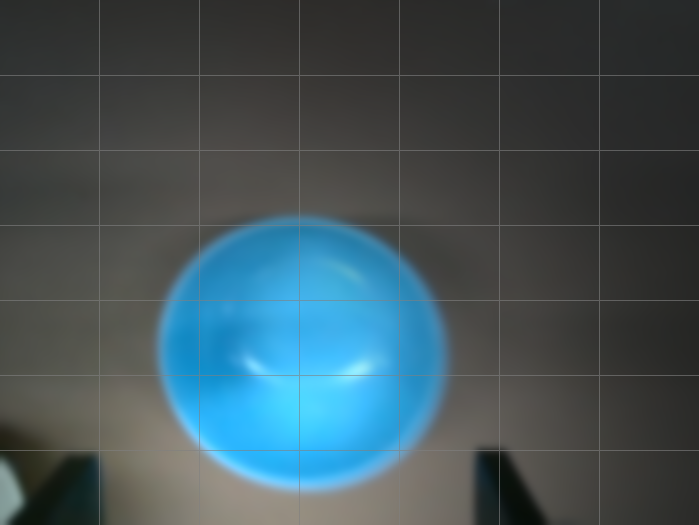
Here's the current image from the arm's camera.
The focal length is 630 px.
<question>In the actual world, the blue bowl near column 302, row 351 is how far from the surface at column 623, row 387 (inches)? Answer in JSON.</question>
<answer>{"result_in": 7.1}</answer>
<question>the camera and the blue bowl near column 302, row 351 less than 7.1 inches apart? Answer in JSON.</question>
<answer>{"result": false}</answer>
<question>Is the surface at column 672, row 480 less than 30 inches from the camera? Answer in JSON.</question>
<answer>{"result": true}</answer>
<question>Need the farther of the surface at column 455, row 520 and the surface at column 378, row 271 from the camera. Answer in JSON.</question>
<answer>{"result": "surface at column 455, row 520"}</answer>
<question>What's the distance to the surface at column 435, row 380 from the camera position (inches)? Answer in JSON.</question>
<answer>{"result_in": 12.0}</answer>
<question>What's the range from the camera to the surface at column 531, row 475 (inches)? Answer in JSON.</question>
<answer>{"result_in": 14.7}</answer>
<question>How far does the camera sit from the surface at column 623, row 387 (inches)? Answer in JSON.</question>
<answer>{"result_in": 14.1}</answer>
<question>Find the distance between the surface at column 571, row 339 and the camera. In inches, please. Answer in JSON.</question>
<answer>{"result_in": 13.9}</answer>
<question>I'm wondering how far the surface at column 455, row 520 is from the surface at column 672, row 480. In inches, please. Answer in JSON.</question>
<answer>{"result_in": 4.9}</answer>
